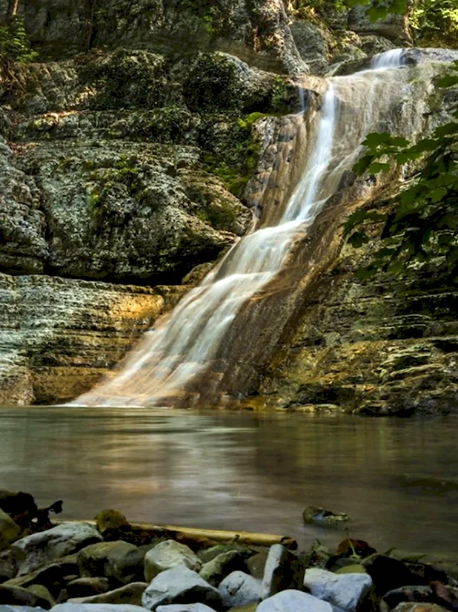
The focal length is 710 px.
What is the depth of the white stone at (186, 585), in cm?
140.0
